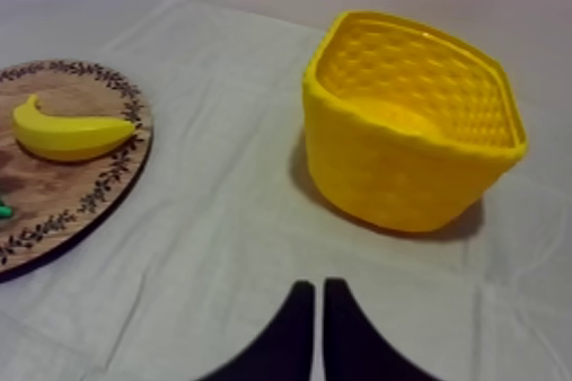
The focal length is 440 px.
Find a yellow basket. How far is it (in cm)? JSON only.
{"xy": [416, 139], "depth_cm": 27.7}
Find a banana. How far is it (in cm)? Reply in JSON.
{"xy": [75, 139], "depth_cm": 31.0}
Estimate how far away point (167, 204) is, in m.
0.329
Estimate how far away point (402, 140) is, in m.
0.280
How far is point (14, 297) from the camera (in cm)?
24.1
